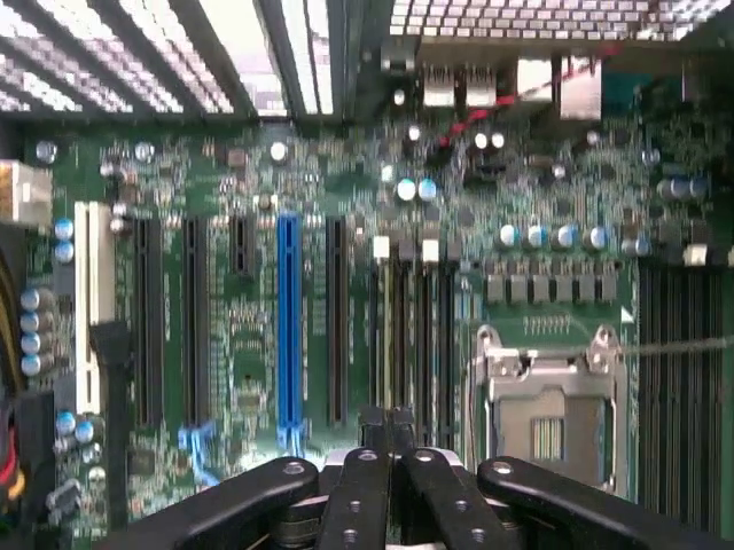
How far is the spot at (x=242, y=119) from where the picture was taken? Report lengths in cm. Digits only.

19.6

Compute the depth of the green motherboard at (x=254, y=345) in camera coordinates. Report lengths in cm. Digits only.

20.0

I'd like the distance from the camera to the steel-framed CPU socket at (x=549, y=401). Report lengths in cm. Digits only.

20.3

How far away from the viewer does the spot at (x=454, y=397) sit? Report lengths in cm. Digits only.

20.2

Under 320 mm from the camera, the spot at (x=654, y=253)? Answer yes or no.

yes

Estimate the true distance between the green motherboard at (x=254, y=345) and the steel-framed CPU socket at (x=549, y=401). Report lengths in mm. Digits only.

135

